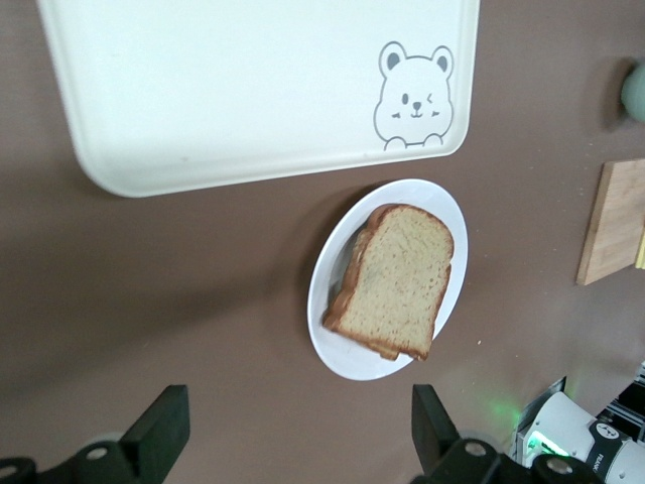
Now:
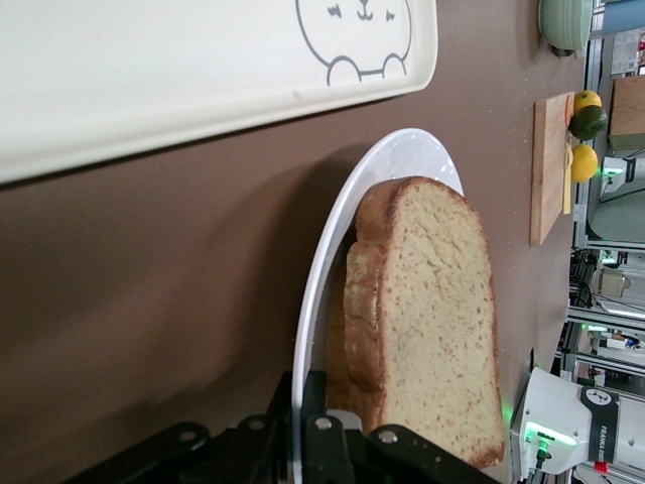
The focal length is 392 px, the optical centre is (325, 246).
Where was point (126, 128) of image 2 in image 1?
[293, 165]
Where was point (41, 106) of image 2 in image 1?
[272, 157]
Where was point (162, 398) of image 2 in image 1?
[281, 263]
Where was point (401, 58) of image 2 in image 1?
[440, 136]
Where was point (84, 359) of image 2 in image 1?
[262, 238]
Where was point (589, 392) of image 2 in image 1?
[599, 425]
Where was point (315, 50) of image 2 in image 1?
[380, 134]
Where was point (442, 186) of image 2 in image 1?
[423, 211]
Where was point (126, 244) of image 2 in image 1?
[283, 204]
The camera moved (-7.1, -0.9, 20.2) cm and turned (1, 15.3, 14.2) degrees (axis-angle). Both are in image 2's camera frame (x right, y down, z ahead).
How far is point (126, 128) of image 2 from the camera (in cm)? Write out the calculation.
In image 1: (293, 165)
Lens distortion: small
Corrected for the turn = (293, 165) rotated by (-1, -15.3, -14.2) degrees = (164, 191)
Parallax in y = 191 - 128 = 63 px
Pixels from centre = 191 - 246 = -55 px
Depth = (focal length · move down - pixels from centre · move ahead) / parallax = (392 · (-0.9) - (-55) · 20.2) / 63 = (-352.8 - (-1111)) / 63 = 758.2 / 63 = 12.0 cm
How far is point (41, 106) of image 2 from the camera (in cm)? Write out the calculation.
In image 1: (272, 157)
Lens distortion: small
Corrected for the turn = (272, 157) rotated by (-1, -15.3, -14.2) degrees = (138, 188)
Parallax in x = 138 - 41 = 97 px
Pixels from centre = 138 - 325 = -187 px
Depth = (focal length · move right - pixels from centre · move ahead) / parallax = (392 · (-7.1) - (-187) · 20.2) / 97 = (-2783.2 - (-3777.4)) / 97 = 994.2 / 97 = 10.2 cm
